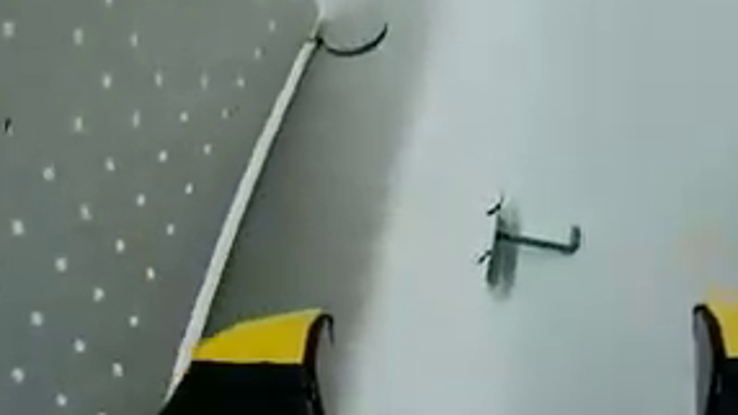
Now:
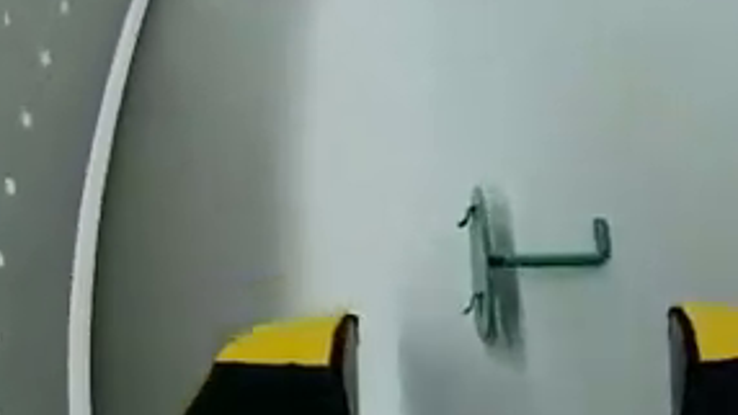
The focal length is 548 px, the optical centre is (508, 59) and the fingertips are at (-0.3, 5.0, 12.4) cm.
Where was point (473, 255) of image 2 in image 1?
[492, 224]
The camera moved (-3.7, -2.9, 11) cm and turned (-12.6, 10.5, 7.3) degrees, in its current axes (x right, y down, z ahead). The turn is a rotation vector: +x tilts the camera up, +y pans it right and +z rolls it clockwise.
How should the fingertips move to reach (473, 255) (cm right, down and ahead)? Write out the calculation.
Same point in image 1: (492, 224)
Lens distortion: small
Corrected for the turn = (492, 224) rotated by (12.6, -10.5, -7.3) degrees = (406, 108)
Shift in y = 108 − 255 = -147 px
Pixels from centre = 108 − 59 = 49 px
Depth = (focal length × move down − pixels from centre × move ahead) / shift = (548 × (-2.9) − 49 × 11) / (-147) = (-1589.2 − 539) / (-147) = -2128.2 / (-147) = 14.5 cm
Right of the camera ≈ -1.0 cm
Down from the camera ≈ 5.4 cm
From the fingertips = (right, down, depth) − fingertips = (-1.0, 5.4, 14.5) − (-0.3, 5.0, 12.4) = (-0.7, 0.4, 2.1) cm
Is that point where the fingertips would close? no
